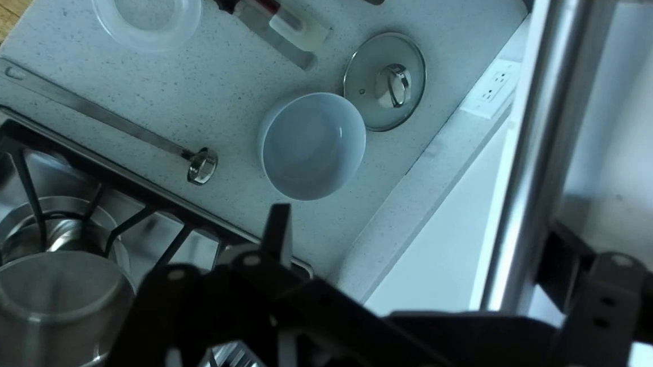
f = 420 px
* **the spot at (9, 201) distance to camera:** 0.547 m.
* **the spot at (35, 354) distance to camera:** 0.502 m.
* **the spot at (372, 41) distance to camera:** 0.682 m.
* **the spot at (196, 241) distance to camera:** 0.672 m.
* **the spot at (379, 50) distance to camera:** 0.692 m.
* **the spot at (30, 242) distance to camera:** 0.499 m.
